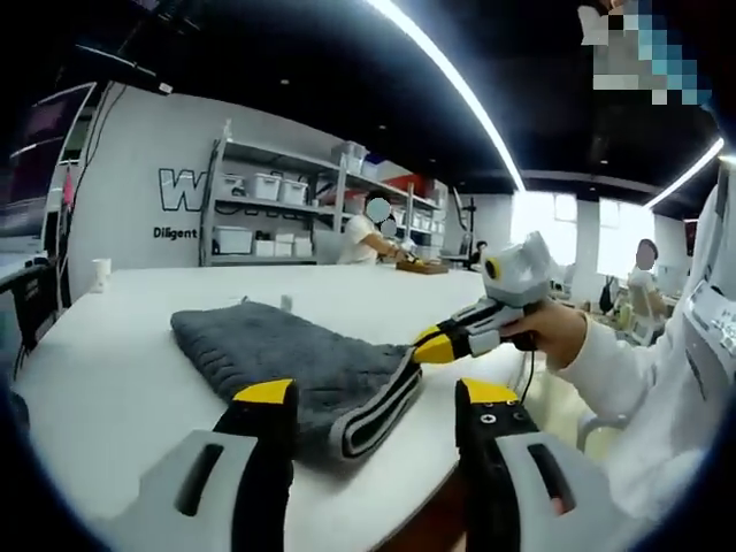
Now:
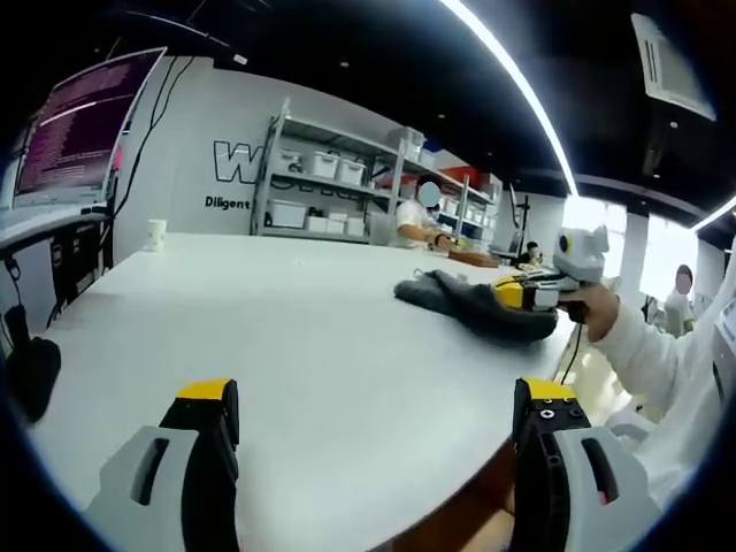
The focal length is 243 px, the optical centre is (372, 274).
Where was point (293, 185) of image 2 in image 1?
[238, 210]
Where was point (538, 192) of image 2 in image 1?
[484, 192]
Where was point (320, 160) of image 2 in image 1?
[262, 182]
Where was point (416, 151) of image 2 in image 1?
[358, 164]
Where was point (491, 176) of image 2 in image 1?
[436, 182]
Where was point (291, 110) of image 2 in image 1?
[232, 133]
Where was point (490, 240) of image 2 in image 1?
[440, 245]
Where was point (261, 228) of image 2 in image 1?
[209, 256]
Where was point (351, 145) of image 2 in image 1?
[293, 164]
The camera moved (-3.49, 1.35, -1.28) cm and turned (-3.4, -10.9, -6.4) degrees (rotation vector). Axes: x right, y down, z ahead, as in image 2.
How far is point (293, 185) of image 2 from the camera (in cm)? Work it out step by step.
In image 1: (238, 210)
Lens distortion: too large to triangulate
Depth by eye ≈ 254.5 cm
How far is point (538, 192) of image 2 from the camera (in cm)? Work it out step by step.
In image 1: (484, 192)
Lens distortion: too large to triangulate
Depth by eye ≈ 496.0 cm
